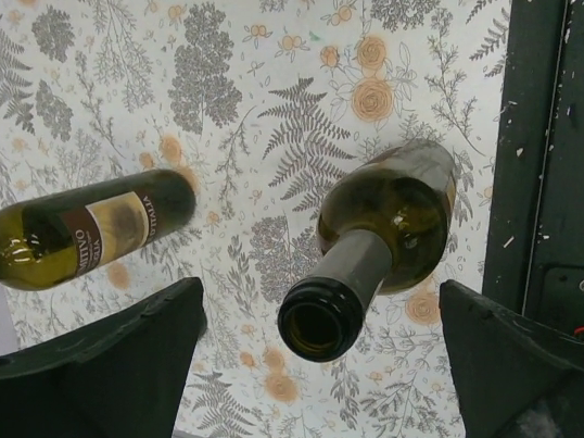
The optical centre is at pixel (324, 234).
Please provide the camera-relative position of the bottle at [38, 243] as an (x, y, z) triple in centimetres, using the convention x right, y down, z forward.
(-21.8, 0.7, 31.9)
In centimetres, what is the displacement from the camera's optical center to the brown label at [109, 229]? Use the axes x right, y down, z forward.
(-18.9, -0.4, 37.0)
